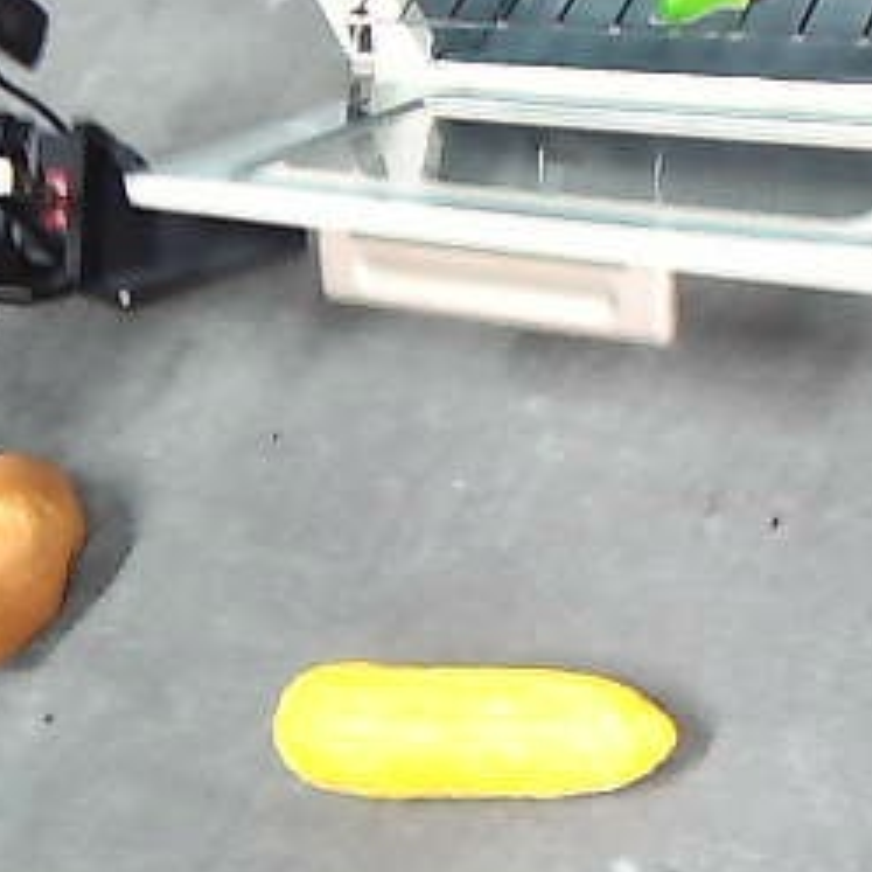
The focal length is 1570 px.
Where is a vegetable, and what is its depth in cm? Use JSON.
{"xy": [386, 733], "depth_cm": 50.3}
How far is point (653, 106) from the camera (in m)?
0.619
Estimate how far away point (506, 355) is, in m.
0.628
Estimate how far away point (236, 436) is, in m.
0.646
